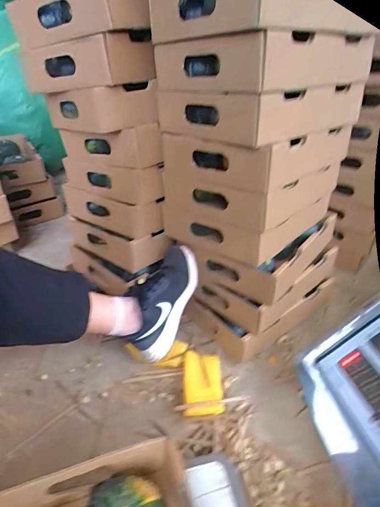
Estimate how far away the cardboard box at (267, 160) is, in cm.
65.8
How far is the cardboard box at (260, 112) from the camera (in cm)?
61.3
